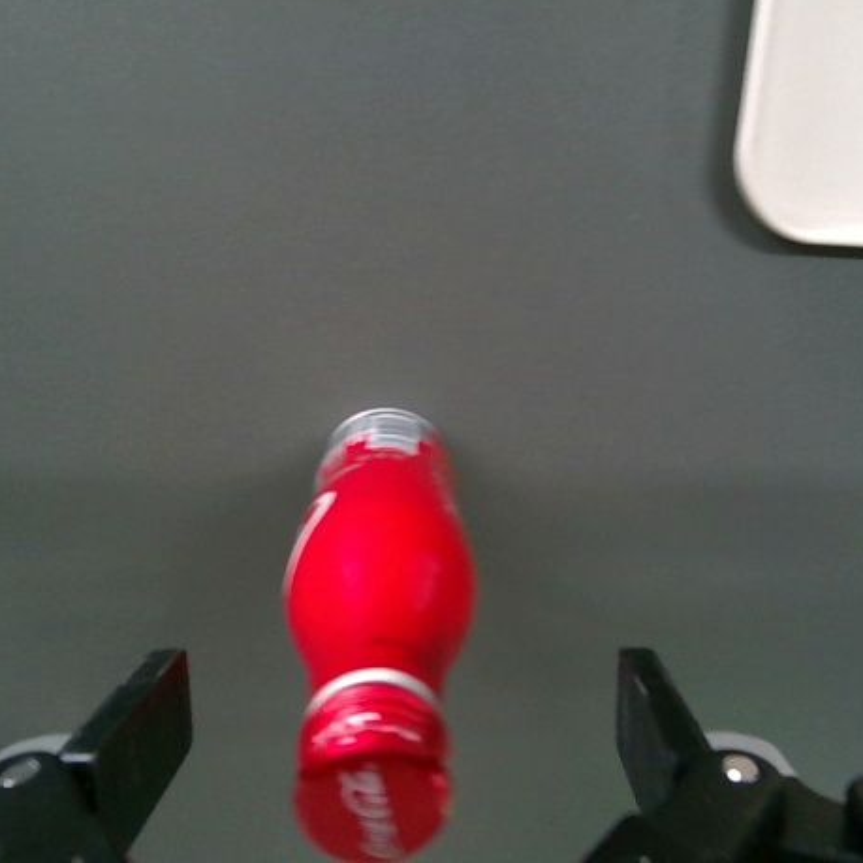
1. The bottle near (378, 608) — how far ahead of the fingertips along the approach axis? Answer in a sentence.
Along the tool axis, the bottle near (378, 608) sits beyond the tool tip by 22 millimeters.
